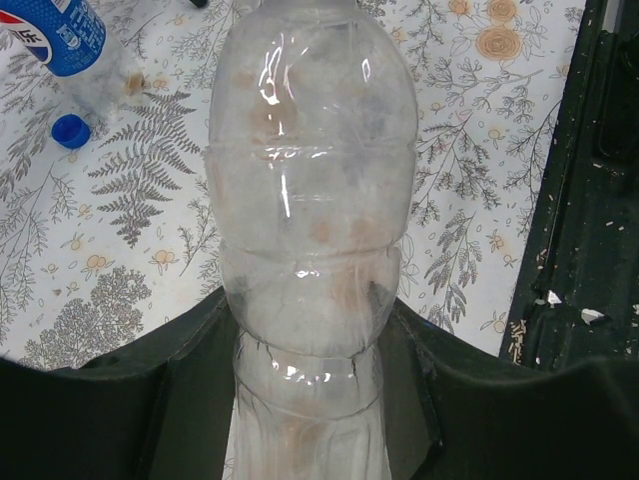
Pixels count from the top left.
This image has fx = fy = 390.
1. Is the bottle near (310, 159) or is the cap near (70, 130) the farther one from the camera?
The cap.
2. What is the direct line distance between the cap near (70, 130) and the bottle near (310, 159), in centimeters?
~36.1 centimeters.
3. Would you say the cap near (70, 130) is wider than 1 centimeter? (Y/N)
Y.
